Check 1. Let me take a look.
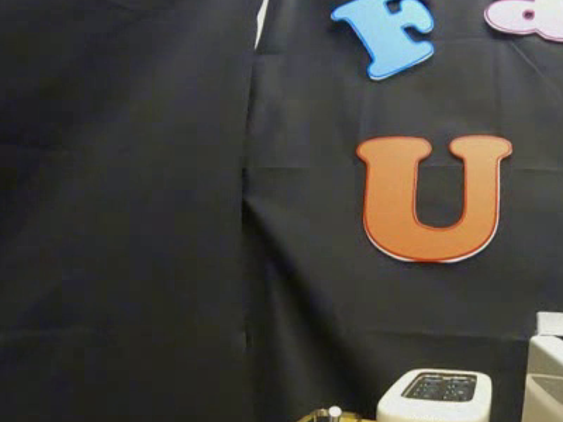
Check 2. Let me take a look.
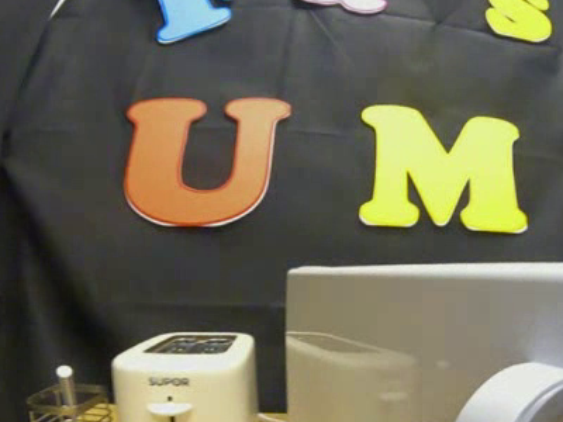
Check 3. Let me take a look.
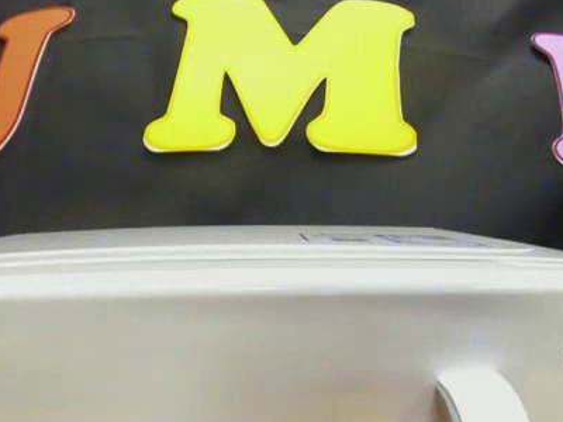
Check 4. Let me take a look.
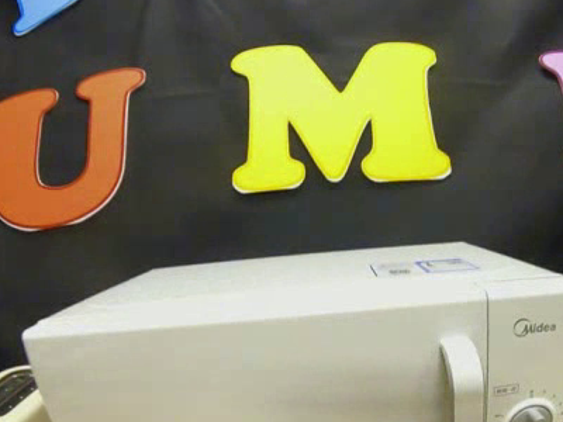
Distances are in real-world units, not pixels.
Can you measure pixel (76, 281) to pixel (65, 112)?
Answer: Straight line: 33.0 centimetres.
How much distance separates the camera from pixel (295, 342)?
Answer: Close to 25.9 centimetres.
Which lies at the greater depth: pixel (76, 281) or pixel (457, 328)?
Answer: I'd go with pixel (76, 281).
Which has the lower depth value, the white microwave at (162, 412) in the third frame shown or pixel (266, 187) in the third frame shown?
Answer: The nearer one is the white microwave at (162, 412) in the third frame shown.
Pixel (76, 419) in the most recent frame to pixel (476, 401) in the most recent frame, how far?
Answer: The distance is about 28.5 centimetres.
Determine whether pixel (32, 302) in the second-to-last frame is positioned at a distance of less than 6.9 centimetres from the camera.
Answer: no
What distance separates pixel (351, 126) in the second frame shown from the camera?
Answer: Estimated at 87.1 centimetres.
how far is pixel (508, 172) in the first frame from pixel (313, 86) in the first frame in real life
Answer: Approximately 49.7 centimetres.
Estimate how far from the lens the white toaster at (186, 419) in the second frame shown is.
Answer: It's roughly 32.8 centimetres from the lens.
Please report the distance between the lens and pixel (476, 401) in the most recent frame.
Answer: Roughly 23.4 centimetres from the viewpoint.
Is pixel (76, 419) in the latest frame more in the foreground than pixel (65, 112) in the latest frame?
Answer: yes
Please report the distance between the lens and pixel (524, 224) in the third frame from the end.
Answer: 80.5 centimetres.
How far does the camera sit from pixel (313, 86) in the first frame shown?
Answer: Roughly 103.1 centimetres.
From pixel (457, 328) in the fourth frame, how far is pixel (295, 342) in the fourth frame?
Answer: Around 10.1 centimetres, point to point.
